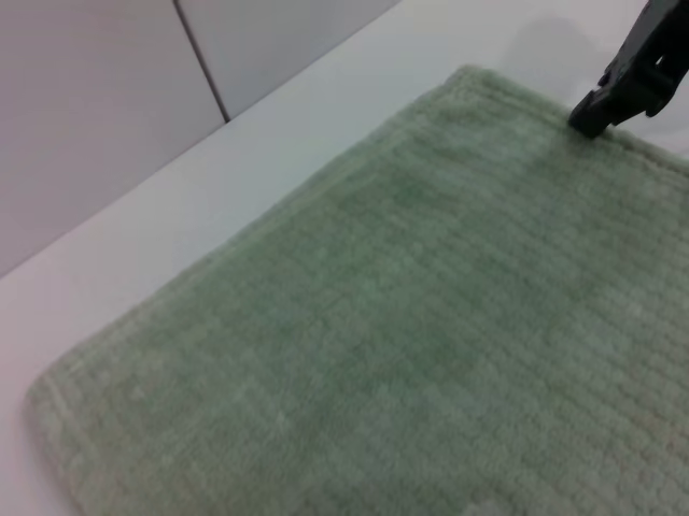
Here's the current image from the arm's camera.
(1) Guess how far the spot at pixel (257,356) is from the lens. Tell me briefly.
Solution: The camera is 343 mm from the spot at pixel (257,356).
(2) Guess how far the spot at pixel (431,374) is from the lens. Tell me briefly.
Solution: The camera is 318 mm from the spot at pixel (431,374).
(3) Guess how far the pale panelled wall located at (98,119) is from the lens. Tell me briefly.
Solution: The camera is 420 mm from the pale panelled wall located at (98,119).
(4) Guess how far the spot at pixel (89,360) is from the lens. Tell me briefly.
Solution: The camera is 368 mm from the spot at pixel (89,360).
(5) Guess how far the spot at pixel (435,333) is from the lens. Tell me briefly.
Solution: The camera is 331 mm from the spot at pixel (435,333).
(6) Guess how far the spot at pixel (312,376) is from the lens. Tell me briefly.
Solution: The camera is 329 mm from the spot at pixel (312,376).
